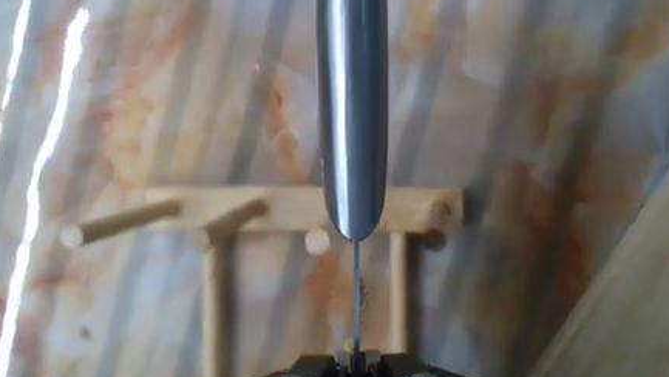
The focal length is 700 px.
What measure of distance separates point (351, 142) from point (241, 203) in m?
0.207

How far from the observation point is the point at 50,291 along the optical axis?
375 millimetres

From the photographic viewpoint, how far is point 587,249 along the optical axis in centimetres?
33.5

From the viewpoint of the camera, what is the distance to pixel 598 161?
330 millimetres

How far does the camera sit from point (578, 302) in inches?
13.26

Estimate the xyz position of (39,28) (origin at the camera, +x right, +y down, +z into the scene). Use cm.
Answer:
(-14.9, -8.1, 36.2)

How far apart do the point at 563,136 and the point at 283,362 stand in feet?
0.590

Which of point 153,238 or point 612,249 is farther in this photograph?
point 153,238

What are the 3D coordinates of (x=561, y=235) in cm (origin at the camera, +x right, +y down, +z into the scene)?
(11.1, 2.3, 33.6)

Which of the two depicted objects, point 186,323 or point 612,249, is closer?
point 612,249

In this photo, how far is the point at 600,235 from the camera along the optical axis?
33.3 centimetres

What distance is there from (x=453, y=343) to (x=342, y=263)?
6.9cm

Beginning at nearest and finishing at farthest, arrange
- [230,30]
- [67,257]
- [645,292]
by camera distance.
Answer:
[645,292], [230,30], [67,257]

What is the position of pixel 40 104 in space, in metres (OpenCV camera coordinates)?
(-0.150, -0.043, 0.366)

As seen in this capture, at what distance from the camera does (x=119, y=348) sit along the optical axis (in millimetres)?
373

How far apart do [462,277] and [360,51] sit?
0.711ft

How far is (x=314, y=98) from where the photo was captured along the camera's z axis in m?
0.346

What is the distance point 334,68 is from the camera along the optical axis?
15.2 centimetres

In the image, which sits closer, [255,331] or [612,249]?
[612,249]

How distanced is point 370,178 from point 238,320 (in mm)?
223

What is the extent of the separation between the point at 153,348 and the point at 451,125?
0.191 metres

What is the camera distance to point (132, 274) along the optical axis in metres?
0.368

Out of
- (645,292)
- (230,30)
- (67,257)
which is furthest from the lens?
(67,257)
